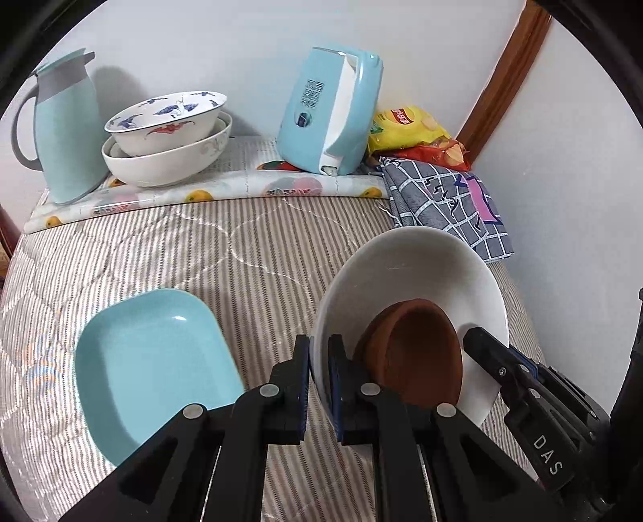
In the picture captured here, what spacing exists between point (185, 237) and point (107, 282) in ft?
0.358

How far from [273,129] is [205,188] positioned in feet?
0.756

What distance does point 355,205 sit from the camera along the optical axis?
0.351 meters

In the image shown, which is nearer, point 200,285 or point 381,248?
point 381,248

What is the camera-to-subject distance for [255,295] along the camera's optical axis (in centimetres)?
24.1

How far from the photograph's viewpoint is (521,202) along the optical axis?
423 millimetres

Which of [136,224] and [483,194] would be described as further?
[483,194]

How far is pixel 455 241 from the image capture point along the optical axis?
0.396 ft

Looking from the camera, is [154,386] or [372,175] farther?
[372,175]

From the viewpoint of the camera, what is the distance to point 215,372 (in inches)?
7.16

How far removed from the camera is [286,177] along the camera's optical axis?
1.011 ft

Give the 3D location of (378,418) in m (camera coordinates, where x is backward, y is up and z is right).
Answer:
(-0.064, -0.042, 0.018)

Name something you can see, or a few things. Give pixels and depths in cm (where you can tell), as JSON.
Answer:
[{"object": "light blue square dish", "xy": [152, 369], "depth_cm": 16.9}, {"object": "white plate", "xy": [409, 273], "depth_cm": 14.1}, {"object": "blue jug", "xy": [68, 128]}, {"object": "folded checked cloth", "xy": [446, 201], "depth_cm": 35.2}]

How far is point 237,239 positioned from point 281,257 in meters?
0.055

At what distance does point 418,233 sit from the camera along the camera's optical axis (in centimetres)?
12.0

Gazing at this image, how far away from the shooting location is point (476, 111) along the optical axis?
16.97 inches

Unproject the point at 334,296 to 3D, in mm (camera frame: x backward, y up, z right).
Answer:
(-104, -7, 7)

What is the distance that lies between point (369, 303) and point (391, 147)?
0.375 metres
